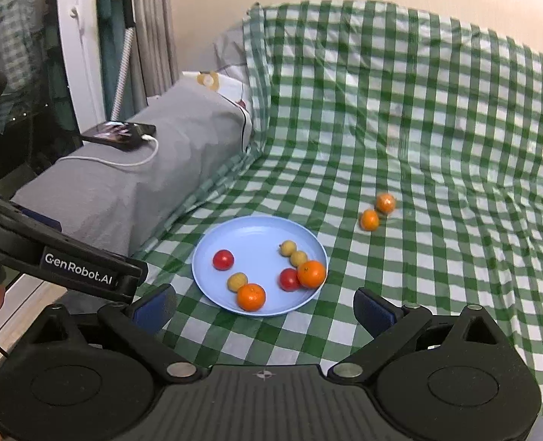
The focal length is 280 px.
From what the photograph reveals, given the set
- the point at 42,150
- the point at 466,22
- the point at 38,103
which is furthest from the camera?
the point at 42,150

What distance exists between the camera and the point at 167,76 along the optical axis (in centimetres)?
96.8

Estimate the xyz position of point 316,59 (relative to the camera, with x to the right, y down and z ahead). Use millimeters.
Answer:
(119, -416, 639)

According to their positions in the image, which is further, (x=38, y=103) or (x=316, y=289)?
(x=38, y=103)

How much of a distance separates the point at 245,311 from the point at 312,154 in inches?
18.48

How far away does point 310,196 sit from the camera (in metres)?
0.563

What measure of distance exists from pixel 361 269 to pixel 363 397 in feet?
1.302

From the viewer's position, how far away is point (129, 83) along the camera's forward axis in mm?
814

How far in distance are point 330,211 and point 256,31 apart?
1.728 feet

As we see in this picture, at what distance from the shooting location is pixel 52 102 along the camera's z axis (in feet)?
3.722

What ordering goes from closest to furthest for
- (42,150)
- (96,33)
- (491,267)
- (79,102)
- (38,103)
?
(491,267) < (96,33) < (79,102) < (38,103) < (42,150)

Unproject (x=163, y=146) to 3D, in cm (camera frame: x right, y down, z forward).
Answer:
(-18.6, -12.8, 45.0)

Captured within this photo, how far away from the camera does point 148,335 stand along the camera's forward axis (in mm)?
69

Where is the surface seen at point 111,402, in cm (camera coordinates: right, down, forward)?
(-3.1, 3.6, 4.0)

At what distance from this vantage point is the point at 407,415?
0.039 metres

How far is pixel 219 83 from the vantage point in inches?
27.63

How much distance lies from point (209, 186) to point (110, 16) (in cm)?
77.3

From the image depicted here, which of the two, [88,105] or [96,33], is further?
[88,105]

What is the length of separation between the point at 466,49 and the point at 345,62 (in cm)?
33.3

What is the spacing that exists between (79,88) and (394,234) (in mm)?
1197

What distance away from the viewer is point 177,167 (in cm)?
47.3

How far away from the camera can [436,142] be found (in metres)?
0.621

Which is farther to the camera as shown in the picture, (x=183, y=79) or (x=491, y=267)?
(x=183, y=79)
